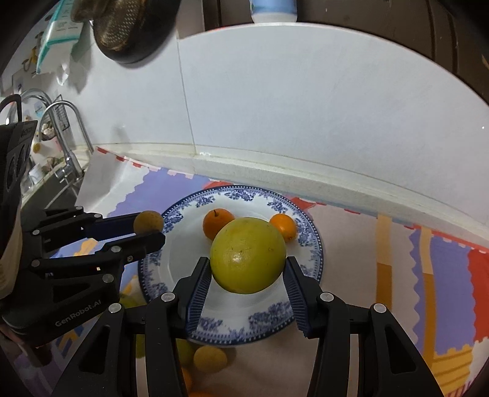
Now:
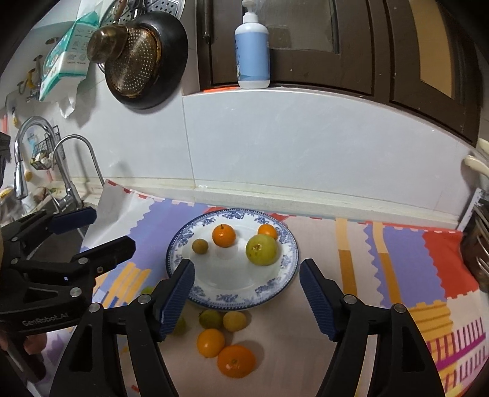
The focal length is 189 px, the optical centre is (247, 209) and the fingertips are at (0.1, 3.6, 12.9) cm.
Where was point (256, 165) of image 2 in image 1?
[275, 127]
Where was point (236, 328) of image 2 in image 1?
[211, 370]
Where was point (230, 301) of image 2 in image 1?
[210, 330]
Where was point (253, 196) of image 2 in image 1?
[269, 171]
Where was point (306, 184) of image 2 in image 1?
[341, 161]
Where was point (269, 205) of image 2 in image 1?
[290, 184]
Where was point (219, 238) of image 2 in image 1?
[212, 230]
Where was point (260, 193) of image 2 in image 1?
[278, 168]
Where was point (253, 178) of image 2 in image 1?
[270, 146]
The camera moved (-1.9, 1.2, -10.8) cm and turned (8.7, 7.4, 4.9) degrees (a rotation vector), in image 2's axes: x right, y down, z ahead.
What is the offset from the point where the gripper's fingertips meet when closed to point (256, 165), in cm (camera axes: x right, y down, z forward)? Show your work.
In image 1: (275, 127)
Lens distortion: too large to triangulate
Depth ≈ 35.8 cm
Right of the camera ≈ 1.7 cm
Down from the camera ≈ -8.7 cm
Offset = (right, down, depth) - fingertips = (1.7, -8.7, 35.8) - (0.1, 3.6, 12.9) = (1.6, -12.3, 22.9) cm
Is that point where the fingertips would close? no
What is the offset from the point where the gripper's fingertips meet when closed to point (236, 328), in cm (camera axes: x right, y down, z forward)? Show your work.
In image 1: (211, 370)
Lens distortion: too large to triangulate
Depth ≈ 19.7 cm
Right of the camera ≈ -1.3 cm
Down from the camera ≈ 14.5 cm
Offset = (right, down, depth) - fingertips = (-1.3, 14.5, 19.7) - (0.1, 3.6, 12.9) = (-1.4, 10.9, 6.8) cm
Is that point where the fingertips would close? no
